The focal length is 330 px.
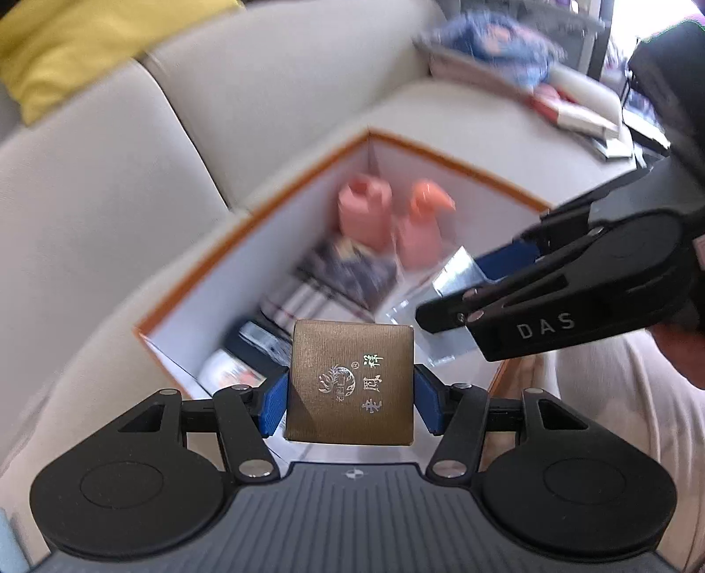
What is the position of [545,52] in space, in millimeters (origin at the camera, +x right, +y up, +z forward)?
(432, 562, 472)

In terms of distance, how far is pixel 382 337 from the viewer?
5.26 inches

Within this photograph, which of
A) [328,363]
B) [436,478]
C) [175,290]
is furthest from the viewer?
[175,290]

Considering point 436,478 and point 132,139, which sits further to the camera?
point 132,139

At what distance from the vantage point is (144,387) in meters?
0.283

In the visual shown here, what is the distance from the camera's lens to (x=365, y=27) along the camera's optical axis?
48.9 cm

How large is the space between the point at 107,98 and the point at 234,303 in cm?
32.9

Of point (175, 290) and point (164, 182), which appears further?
point (164, 182)

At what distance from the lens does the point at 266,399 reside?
0.326 ft

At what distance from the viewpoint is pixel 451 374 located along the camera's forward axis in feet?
0.879

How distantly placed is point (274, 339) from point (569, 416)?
0.239m

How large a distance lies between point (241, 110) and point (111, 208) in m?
0.229

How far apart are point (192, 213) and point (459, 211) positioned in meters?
0.346

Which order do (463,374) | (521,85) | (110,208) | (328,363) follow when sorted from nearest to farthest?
(328,363) < (463,374) < (110,208) < (521,85)

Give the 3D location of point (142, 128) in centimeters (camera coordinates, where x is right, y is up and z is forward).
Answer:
(-26.4, 22.6, 31.4)

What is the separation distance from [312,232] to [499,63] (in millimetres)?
564

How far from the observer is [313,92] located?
0.473 meters

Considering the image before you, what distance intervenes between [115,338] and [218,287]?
20.4 centimetres

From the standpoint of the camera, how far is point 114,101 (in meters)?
0.272

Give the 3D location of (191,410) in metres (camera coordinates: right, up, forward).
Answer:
(-0.047, -0.031, 0.087)

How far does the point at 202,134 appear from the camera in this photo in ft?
1.239

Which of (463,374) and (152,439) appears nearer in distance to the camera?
(152,439)

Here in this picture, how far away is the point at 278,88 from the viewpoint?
1.399 feet
